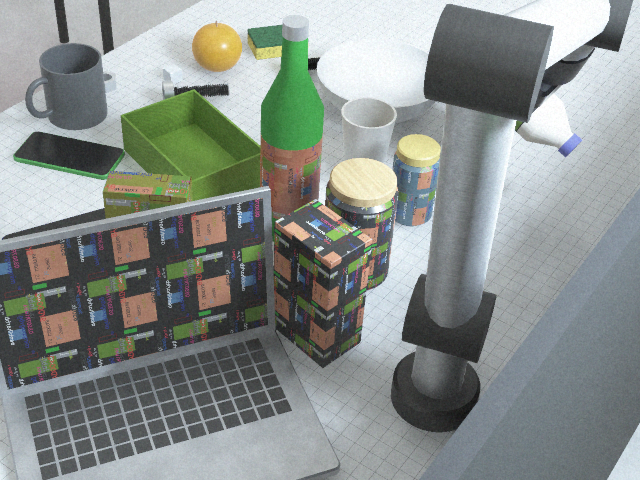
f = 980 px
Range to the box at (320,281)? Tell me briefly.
1.0 m from the camera.
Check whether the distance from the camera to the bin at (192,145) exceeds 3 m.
No.
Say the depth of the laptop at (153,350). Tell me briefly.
That's 1.1 m.
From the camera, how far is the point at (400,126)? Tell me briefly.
I'd say 1.5 m.
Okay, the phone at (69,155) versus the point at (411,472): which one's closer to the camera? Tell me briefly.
The closer one is the point at (411,472).
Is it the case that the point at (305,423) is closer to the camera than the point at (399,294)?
Yes.
